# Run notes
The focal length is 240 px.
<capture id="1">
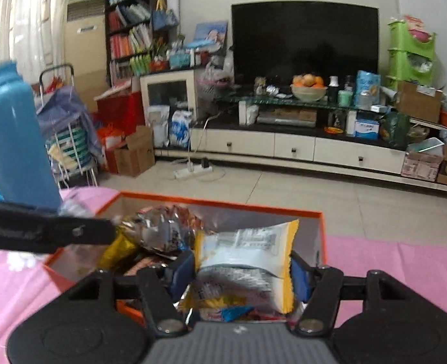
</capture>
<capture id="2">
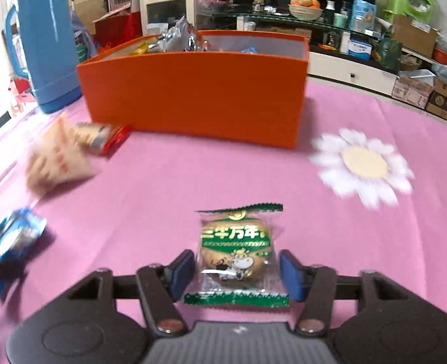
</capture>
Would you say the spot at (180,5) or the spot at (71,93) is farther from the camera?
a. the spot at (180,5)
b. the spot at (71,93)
a. the spot at (180,5)
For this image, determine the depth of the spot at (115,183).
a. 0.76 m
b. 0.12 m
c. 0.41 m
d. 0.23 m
d. 0.23 m
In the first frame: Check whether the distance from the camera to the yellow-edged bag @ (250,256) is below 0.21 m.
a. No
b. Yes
b. Yes
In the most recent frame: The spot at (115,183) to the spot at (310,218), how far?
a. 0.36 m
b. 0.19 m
b. 0.19 m
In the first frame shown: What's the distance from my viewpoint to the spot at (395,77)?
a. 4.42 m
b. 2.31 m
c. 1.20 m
c. 1.20 m
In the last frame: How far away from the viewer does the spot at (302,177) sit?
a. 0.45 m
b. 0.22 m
b. 0.22 m
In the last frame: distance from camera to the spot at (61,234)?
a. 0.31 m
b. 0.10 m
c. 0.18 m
c. 0.18 m
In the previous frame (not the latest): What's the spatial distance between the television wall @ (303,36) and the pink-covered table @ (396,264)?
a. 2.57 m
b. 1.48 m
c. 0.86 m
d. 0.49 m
b. 1.48 m
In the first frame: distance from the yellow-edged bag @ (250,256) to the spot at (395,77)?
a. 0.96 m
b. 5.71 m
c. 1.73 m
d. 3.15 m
c. 1.73 m
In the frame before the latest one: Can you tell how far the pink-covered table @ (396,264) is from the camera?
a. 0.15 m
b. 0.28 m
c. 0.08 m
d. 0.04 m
b. 0.28 m
